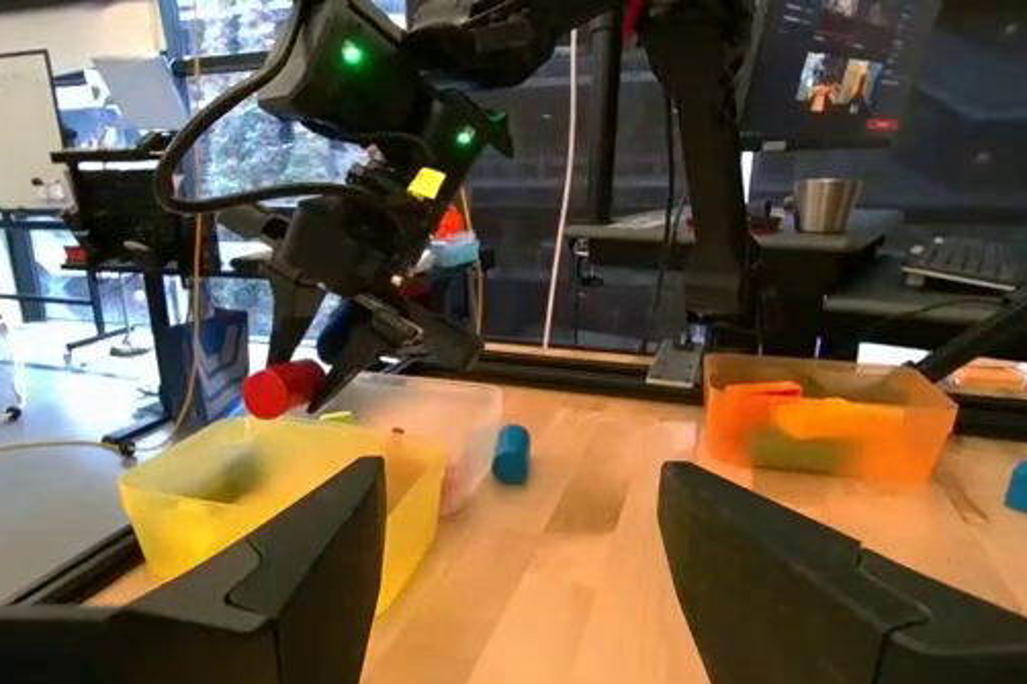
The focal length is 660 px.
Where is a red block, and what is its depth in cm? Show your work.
Pixel: (281, 390)
Opposite edges: (244, 405), (322, 369)
Span in pixels = √((322 - 244)² + (405 - 369)²) = 86 px
Real span ≈ 5.4 cm
Distance from the camera = focal length · real span / span in pixels = 660 · 5.4 / 86 = 41.4 cm
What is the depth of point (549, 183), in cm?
328.5
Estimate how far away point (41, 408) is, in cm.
323.2
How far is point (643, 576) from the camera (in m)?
0.420
